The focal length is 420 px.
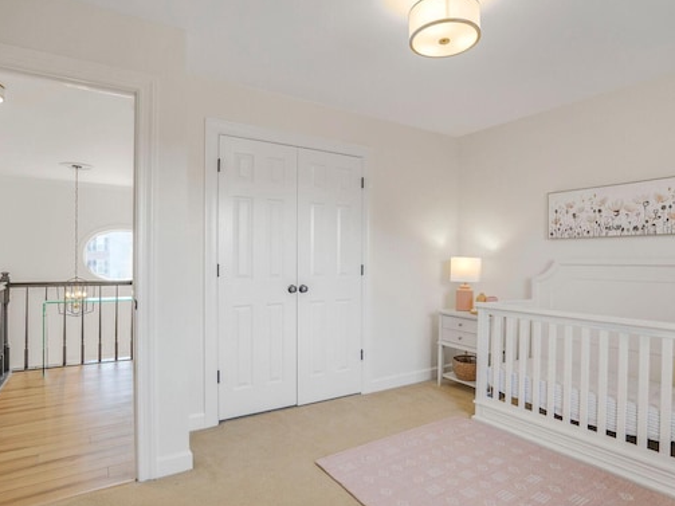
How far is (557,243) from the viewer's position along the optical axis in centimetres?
328

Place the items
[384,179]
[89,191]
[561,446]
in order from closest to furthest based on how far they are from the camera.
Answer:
[561,446] < [384,179] < [89,191]

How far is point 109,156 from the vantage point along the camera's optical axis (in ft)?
16.1

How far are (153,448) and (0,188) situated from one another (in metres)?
5.73

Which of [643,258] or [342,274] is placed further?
[342,274]

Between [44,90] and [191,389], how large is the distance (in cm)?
229

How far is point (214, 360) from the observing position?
2.95 m

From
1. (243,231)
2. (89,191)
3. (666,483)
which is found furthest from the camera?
(89,191)

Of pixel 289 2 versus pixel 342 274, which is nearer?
pixel 289 2

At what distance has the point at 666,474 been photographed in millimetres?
1991

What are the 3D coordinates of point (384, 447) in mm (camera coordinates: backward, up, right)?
(-2523, -1174, 286)

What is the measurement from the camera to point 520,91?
2.99 metres

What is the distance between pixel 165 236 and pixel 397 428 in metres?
1.91

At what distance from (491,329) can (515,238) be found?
1.03m

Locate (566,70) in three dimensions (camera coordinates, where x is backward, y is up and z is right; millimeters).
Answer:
(-2637, 1156, 1456)

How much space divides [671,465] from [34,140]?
5.54 metres

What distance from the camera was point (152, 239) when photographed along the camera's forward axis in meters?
2.21

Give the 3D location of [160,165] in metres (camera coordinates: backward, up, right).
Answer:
(-2.23, 0.45, -0.91)

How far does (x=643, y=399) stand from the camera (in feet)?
6.90

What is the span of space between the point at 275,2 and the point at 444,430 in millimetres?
2671

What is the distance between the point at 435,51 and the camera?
1.98 metres

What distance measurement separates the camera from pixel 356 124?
11.7ft

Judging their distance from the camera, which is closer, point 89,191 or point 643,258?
point 643,258
